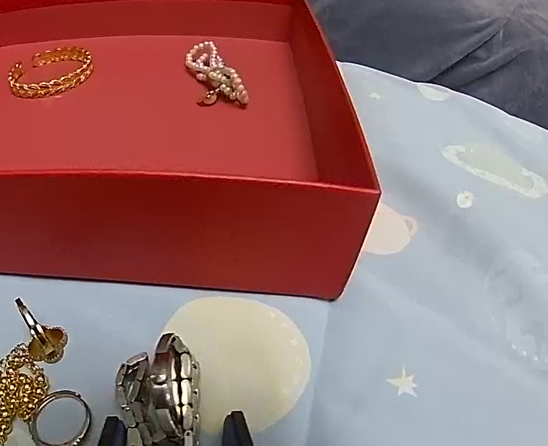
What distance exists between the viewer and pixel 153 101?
0.242 metres

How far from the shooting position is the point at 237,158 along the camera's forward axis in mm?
209

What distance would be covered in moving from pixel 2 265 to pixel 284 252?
0.101 m

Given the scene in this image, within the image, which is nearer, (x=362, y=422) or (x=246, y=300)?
(x=362, y=422)

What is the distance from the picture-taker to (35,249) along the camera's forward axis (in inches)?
5.31

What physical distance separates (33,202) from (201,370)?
74mm

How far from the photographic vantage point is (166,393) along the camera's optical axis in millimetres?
111

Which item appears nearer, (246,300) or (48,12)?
(246,300)

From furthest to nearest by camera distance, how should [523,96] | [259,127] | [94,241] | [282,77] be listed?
[523,96] > [282,77] > [259,127] > [94,241]

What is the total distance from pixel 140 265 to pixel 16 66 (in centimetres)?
20.7

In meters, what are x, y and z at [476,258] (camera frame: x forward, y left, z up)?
(0.181, -0.089, -0.011)

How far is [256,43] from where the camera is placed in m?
0.315

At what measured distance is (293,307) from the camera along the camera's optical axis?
0.153 meters

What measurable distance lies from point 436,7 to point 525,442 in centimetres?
71.2

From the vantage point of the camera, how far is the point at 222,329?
0.142 meters

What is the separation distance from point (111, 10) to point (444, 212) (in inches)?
10.45

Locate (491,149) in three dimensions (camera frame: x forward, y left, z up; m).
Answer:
(0.251, -0.135, 0.050)

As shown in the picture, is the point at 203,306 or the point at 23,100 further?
the point at 23,100

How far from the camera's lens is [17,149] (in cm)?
20.1

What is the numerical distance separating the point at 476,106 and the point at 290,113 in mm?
148

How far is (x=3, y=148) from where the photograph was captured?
0.201 metres

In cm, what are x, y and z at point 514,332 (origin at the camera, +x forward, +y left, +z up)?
(15.8, -9.9, -3.7)

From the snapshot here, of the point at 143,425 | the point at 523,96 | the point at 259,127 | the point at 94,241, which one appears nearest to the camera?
the point at 143,425
